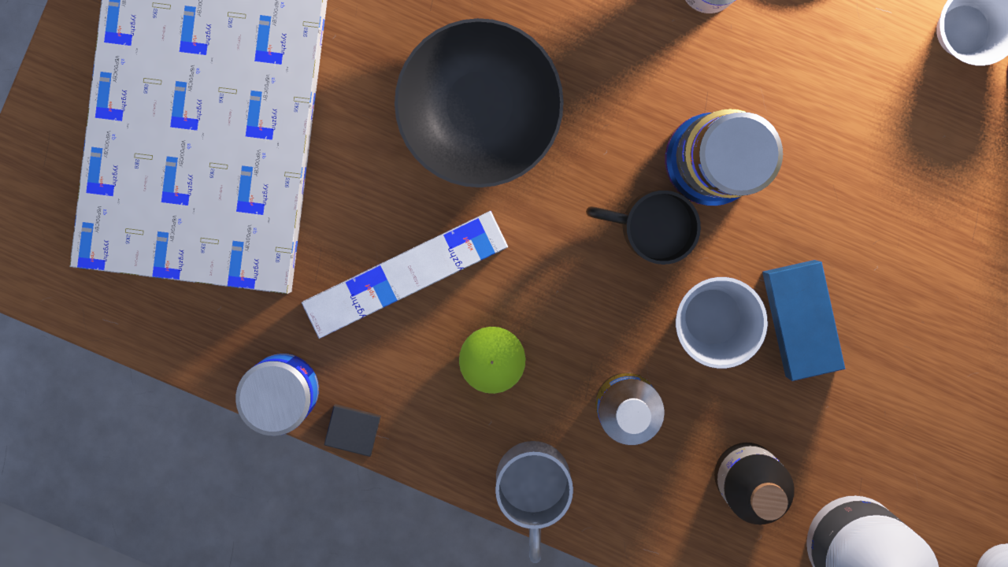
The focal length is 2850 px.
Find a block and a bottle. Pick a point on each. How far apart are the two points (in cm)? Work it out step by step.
Block: pixel (352, 430), depth ≈ 261.1 cm
Bottle: pixel (754, 483), depth ≈ 244.4 cm
Difference in the image plane ≈ 35.6 cm
Depth difference = 261.1 − 244.4 = 16.7 cm
Straight-line distance = √(difference in the image plane² + depth difference²) = √(35.6² + 16.7²) = 39.3 cm
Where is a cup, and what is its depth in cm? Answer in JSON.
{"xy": [975, 30], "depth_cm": 261.6}
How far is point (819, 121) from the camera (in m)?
2.623
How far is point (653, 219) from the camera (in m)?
2.622
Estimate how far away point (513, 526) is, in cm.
263.6
